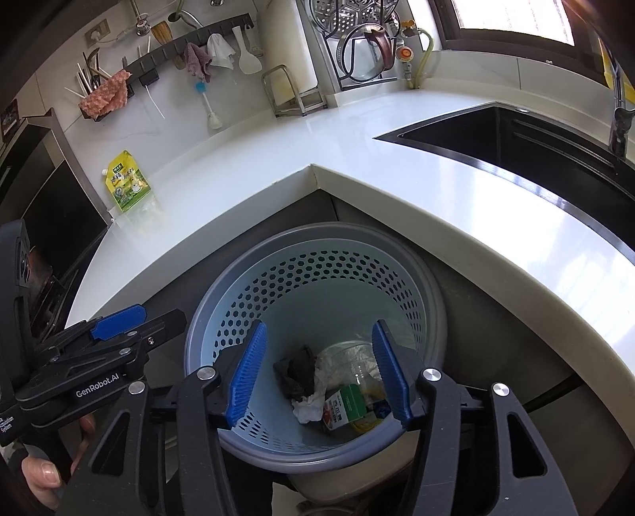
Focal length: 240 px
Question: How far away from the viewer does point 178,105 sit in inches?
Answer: It's roughly 21.2 inches from the lens.

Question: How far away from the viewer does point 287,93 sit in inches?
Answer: It's roughly 22.0 inches from the lens.

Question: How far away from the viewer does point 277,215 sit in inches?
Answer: It's roughly 11.8 inches from the lens.

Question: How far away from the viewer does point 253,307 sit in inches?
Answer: It's roughly 13.0 inches from the lens.

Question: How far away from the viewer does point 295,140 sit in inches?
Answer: It's roughly 15.1 inches from the lens.

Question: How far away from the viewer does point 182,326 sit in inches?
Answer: It's roughly 6.0 inches from the lens.

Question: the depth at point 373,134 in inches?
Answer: Looks like 11.9 inches.

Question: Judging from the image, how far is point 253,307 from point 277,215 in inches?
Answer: I get 5.1 inches.

